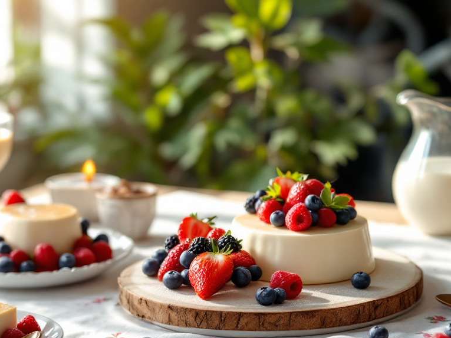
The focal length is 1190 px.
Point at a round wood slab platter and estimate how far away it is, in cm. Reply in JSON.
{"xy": [282, 317], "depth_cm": 97.5}
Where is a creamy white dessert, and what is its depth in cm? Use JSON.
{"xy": [308, 249], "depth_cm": 104.5}
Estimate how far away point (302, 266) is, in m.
1.05
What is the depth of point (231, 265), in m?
1.01
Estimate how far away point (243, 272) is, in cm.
102.0
